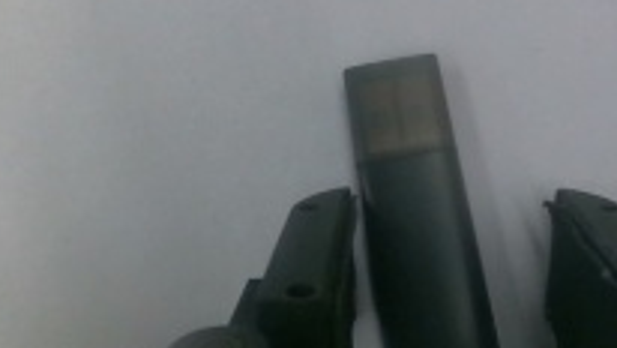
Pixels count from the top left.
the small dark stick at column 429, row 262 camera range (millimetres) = 101
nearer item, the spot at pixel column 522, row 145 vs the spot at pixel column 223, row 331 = spot at pixel column 223, row 331
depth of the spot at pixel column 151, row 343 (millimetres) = 116
